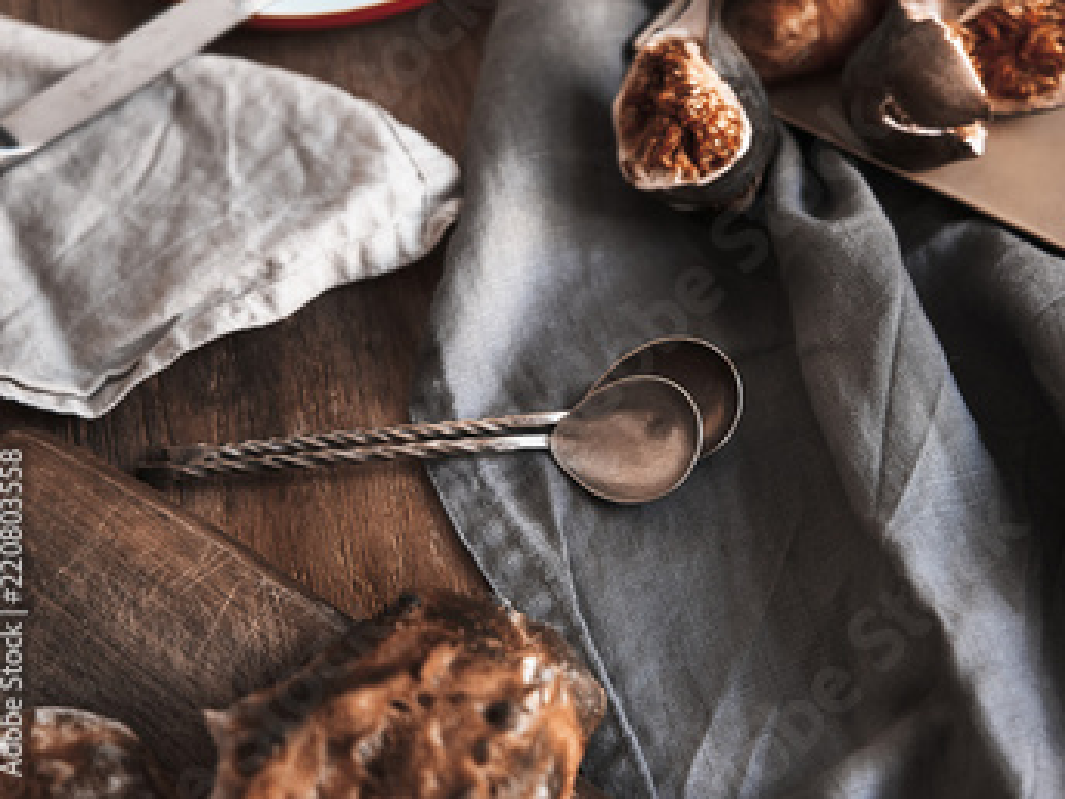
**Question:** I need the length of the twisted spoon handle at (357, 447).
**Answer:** 4 inches

